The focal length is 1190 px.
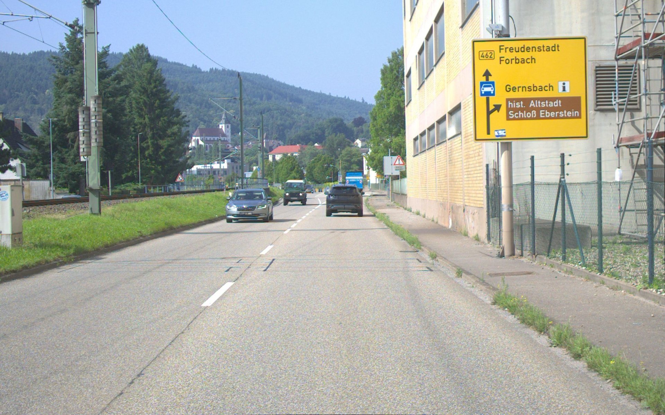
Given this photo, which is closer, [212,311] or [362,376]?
[362,376]

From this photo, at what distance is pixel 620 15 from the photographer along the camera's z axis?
2811 cm

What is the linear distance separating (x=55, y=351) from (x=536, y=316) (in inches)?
200

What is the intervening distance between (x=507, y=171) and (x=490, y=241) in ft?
7.36

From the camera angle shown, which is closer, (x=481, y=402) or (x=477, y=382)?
(x=481, y=402)

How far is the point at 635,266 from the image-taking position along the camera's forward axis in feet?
58.4

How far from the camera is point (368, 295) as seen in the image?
676 inches

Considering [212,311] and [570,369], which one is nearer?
[570,369]

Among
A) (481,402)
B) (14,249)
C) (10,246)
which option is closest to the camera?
(481,402)

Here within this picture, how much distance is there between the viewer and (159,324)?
1353 cm

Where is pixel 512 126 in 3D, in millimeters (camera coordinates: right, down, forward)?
(3530, -1485, 23020)

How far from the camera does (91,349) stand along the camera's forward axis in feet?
37.7

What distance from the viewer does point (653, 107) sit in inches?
1107

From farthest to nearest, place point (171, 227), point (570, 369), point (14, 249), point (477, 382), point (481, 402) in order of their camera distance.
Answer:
point (171, 227) → point (14, 249) → point (570, 369) → point (477, 382) → point (481, 402)

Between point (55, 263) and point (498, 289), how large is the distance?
917cm

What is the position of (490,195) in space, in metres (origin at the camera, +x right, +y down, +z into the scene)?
(3.99, -0.20, 29.44)

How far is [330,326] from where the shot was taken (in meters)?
13.3

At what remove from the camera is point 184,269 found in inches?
878

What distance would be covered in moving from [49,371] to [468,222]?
86.1ft

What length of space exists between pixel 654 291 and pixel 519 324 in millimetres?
1986

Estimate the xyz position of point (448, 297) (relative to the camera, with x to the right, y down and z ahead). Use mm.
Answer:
(1673, 1335, 16863)

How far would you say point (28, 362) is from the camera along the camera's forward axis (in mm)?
10722

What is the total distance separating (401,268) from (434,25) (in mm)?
28141
